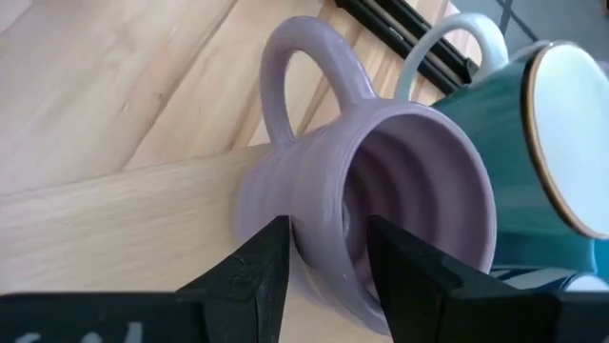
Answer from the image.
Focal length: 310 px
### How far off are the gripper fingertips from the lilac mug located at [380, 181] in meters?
approximately 0.051 m

